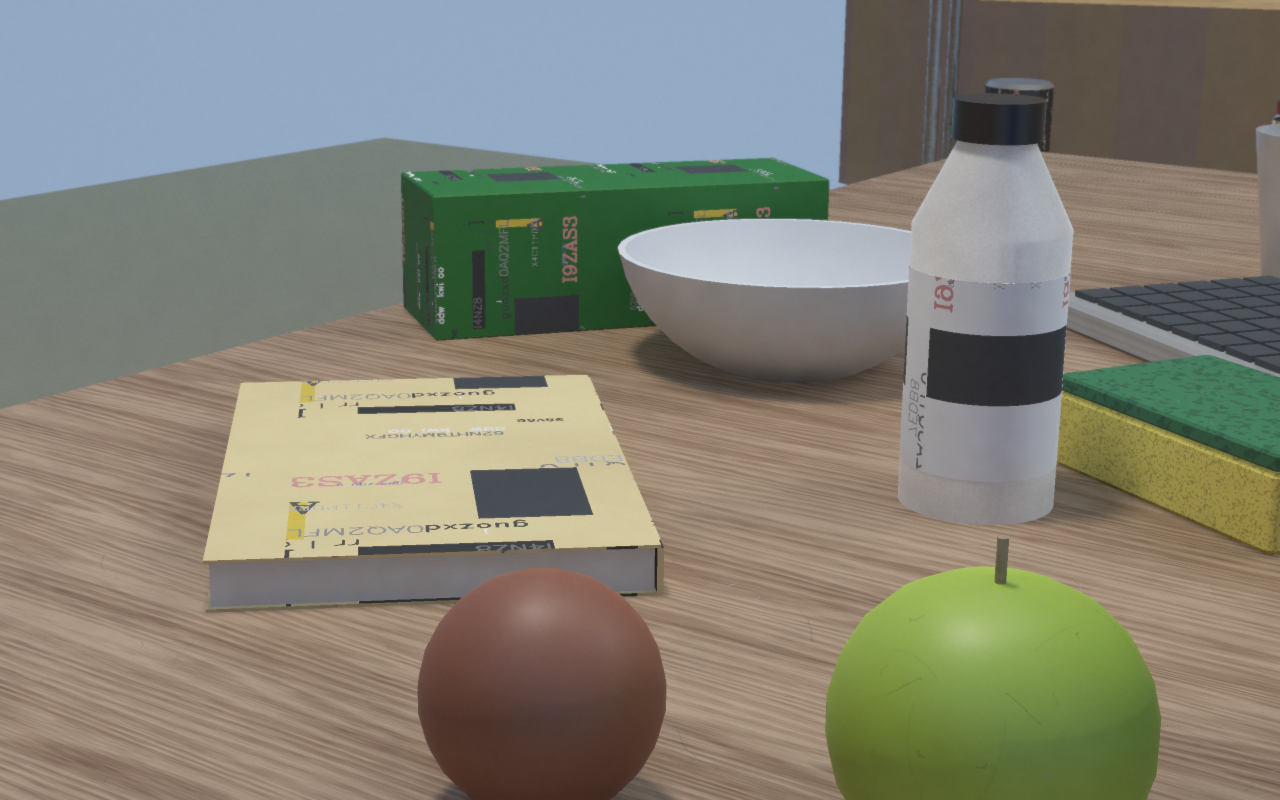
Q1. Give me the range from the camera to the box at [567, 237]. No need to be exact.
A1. 890 millimetres

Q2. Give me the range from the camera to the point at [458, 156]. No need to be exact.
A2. 6499 millimetres

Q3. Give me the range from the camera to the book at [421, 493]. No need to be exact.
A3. 625 millimetres

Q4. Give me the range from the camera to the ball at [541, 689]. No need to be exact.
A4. 421 millimetres

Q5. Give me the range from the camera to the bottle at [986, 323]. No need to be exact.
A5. 633 millimetres

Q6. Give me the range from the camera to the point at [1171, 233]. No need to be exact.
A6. 1157 millimetres

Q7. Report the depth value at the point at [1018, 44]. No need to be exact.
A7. 5294 millimetres

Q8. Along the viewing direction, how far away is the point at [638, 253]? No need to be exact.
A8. 864 millimetres

